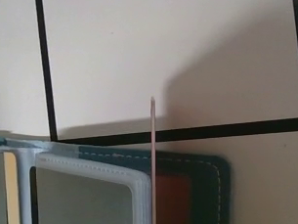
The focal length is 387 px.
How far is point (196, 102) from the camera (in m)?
0.129
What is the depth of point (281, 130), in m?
0.117
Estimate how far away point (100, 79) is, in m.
0.147
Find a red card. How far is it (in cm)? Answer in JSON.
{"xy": [173, 209], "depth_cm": 13.4}
